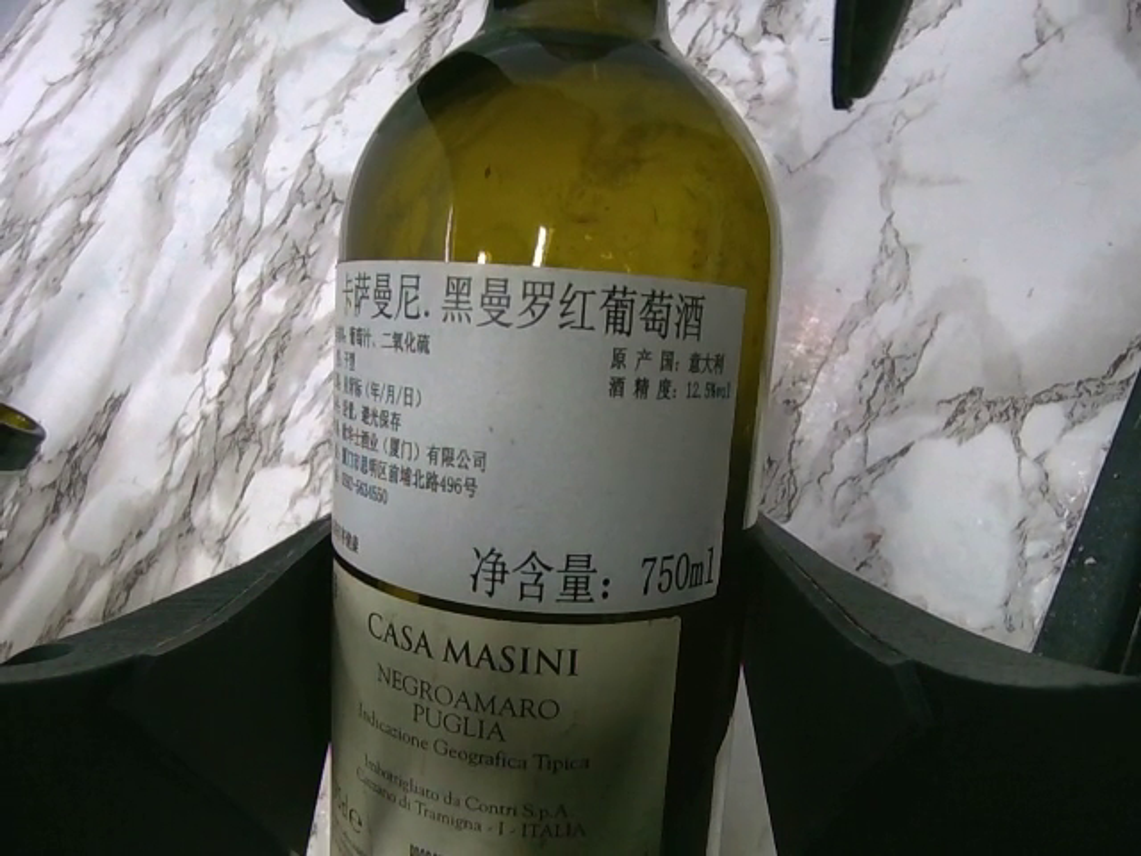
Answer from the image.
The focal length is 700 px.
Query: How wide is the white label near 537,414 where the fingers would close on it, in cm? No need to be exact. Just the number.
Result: 6
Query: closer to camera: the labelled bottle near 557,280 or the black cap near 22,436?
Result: labelled bottle
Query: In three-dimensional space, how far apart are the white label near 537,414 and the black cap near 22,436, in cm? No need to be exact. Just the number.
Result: 23
